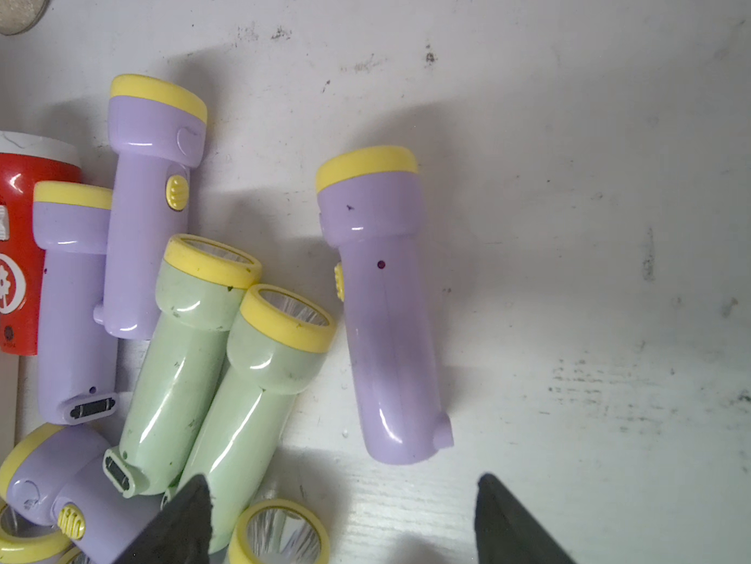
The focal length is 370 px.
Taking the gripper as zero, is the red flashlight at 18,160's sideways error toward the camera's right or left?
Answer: left
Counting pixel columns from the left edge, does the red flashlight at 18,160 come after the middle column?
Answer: no
